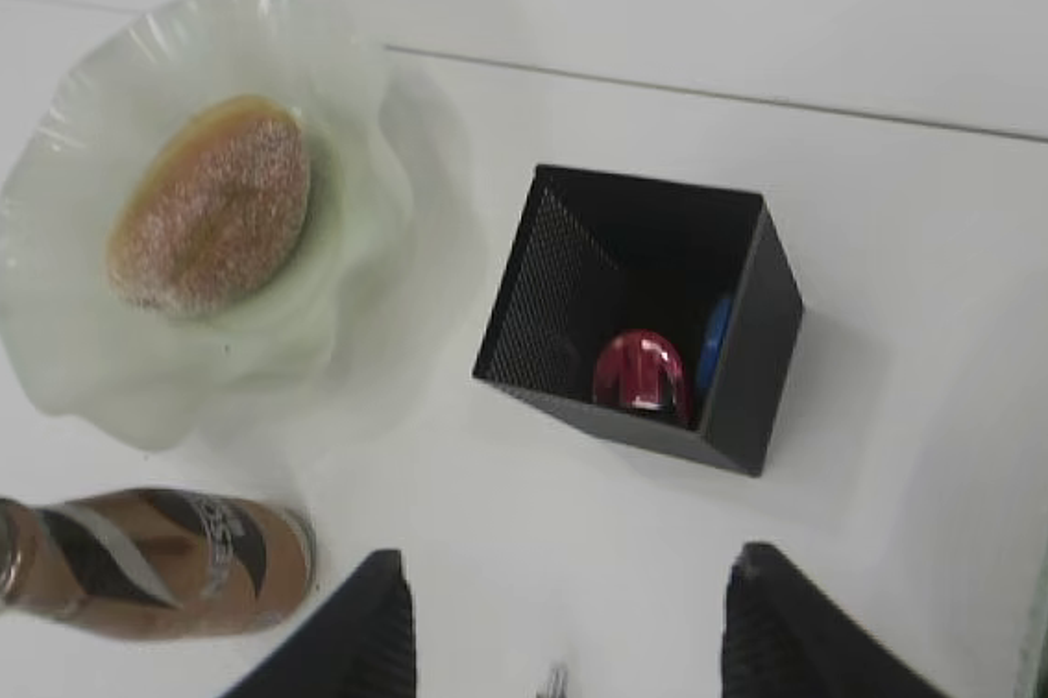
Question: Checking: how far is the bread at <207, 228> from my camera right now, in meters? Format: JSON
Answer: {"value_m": 0.391}

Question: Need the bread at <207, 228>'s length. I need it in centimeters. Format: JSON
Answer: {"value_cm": 10.7}

